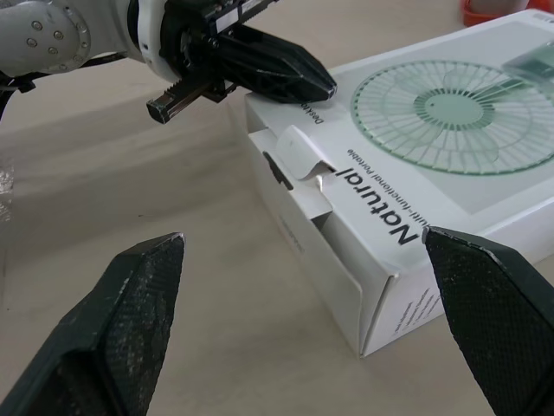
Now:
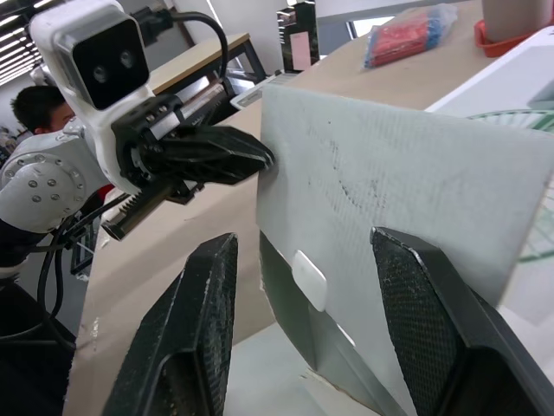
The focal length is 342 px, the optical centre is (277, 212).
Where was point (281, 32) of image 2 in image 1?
out of view
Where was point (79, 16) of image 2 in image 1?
out of view
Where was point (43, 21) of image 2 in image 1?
out of view
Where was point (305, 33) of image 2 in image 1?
out of view
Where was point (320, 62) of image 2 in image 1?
out of view
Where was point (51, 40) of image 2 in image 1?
out of view
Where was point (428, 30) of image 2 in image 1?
out of view
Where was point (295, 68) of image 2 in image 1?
out of view
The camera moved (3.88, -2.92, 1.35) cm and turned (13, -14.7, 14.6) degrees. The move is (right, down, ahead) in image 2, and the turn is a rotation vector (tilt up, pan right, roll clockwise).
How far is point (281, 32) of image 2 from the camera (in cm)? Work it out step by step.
Match in image 1: out of view, so can't triangulate
Depth ≈ 83.6 cm
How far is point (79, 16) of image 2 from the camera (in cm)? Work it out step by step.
Match in image 1: out of view, so can't triangulate
Depth ≈ 16.9 cm
